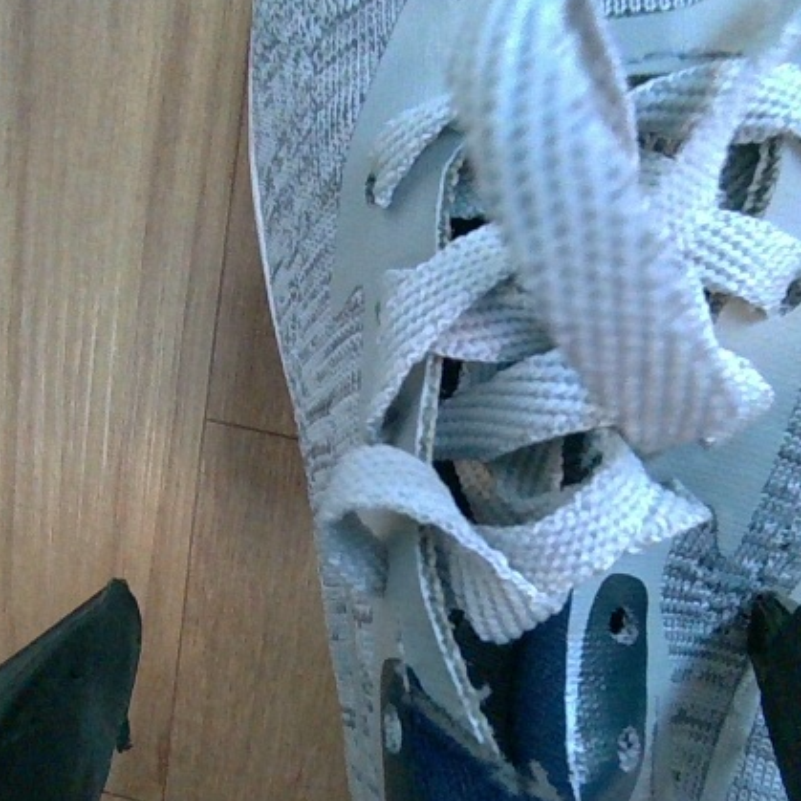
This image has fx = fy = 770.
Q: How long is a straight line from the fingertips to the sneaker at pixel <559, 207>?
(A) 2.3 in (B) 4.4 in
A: (A)
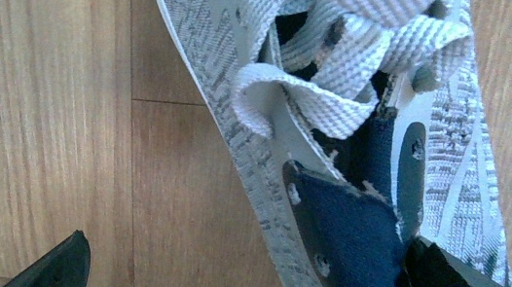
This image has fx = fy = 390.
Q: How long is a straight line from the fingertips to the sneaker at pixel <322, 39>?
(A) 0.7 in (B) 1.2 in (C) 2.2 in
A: (C)
